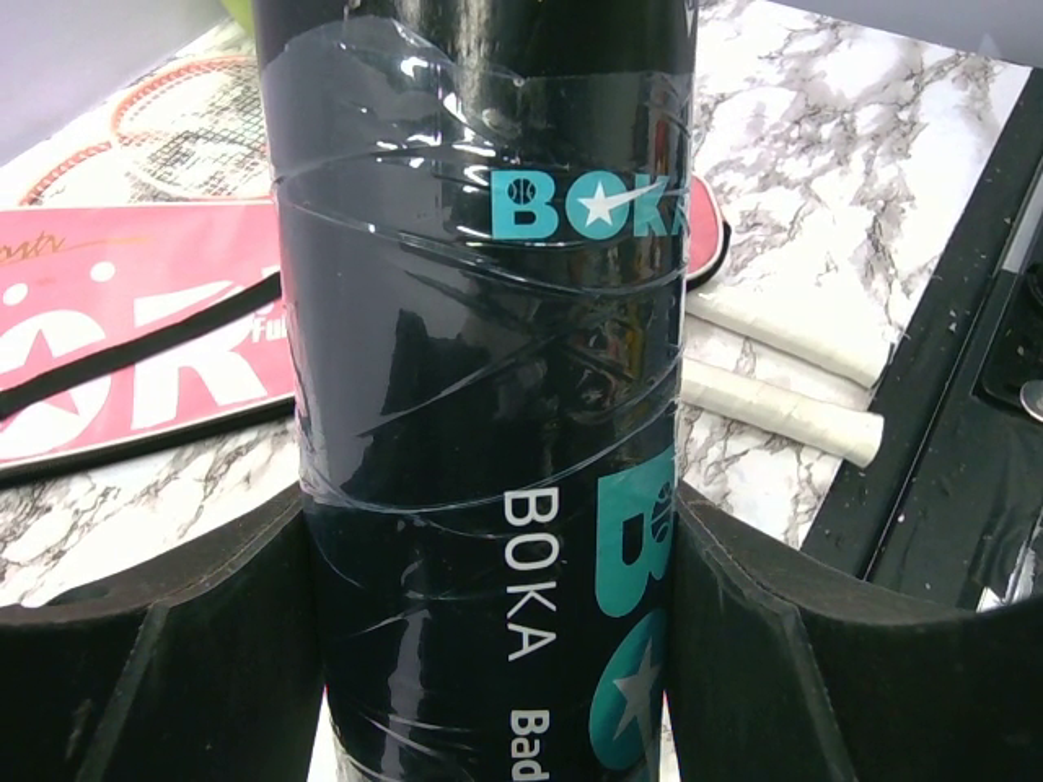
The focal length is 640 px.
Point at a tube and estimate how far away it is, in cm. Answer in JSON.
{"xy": [489, 326], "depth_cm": 7.9}
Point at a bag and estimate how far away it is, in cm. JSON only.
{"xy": [114, 310], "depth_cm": 42.7}
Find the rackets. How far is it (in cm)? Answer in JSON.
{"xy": [783, 416], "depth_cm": 35.7}
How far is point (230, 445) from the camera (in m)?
0.394
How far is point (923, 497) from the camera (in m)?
0.349
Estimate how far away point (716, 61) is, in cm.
56.0
